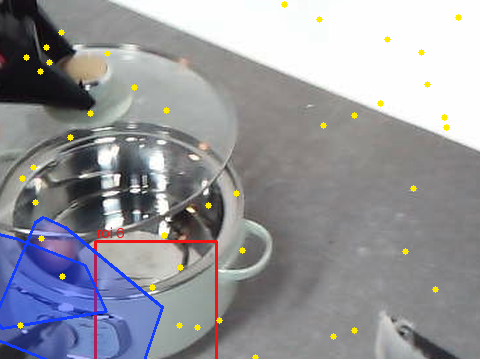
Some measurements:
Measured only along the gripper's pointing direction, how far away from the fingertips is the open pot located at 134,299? about 12.7 inches
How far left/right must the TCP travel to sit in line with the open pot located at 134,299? left: 3.3 inches
